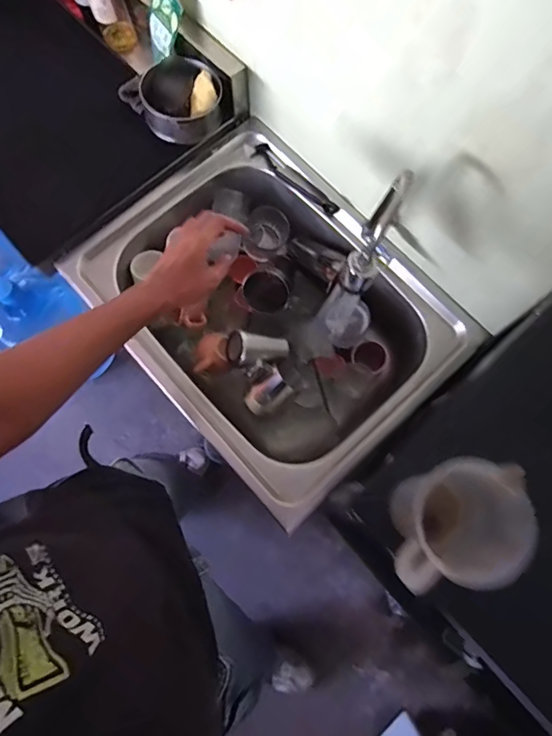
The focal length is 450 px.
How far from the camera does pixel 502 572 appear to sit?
347mm

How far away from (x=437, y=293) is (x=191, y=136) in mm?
521

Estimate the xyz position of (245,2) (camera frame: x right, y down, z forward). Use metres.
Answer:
(-0.050, -0.585, 0.719)

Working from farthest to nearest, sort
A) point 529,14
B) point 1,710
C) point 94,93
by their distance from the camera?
point 94,93 → point 529,14 → point 1,710

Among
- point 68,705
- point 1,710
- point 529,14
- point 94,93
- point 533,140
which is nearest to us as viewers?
point 1,710

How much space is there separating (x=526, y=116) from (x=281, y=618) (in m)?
1.414

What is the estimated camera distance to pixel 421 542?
1.160 feet

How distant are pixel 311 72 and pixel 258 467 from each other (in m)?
0.656

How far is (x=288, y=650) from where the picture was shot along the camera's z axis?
4.528 ft

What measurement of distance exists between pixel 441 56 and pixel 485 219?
0.684 ft

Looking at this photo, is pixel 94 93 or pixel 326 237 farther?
pixel 94 93

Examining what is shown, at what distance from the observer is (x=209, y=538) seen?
1.317 m

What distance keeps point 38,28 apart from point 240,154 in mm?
638

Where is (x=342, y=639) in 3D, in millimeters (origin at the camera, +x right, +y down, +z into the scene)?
(205, 841, 1389)

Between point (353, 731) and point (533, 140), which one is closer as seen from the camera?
point (533, 140)

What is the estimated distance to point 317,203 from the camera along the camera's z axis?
857mm

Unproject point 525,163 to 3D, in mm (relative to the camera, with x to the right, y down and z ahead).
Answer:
(281, -230, 505)

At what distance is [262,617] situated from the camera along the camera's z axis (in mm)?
1375

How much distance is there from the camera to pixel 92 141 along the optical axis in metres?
1.174

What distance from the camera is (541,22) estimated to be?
39.7cm

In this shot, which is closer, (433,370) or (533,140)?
(533,140)

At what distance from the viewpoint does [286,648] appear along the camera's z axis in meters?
1.382

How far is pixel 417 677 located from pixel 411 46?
1471 millimetres
